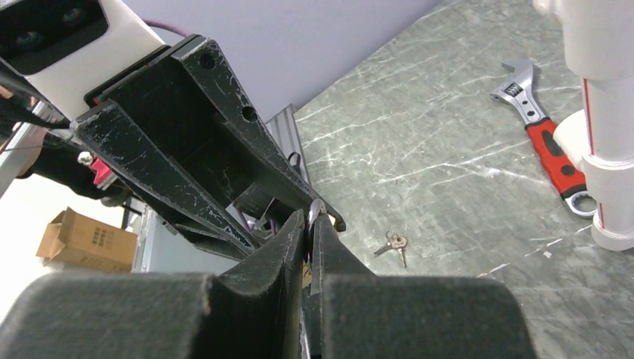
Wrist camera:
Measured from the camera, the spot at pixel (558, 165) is 37 cm away.
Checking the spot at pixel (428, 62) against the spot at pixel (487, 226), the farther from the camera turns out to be the spot at pixel (428, 62).
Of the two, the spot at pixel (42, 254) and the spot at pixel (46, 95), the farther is the spot at pixel (42, 254).
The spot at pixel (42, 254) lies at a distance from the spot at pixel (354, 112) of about 266 cm.
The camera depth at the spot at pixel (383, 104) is 60 cm.
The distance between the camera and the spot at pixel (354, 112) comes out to 64 cm.
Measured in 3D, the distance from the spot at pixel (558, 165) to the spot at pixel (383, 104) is 31 cm.
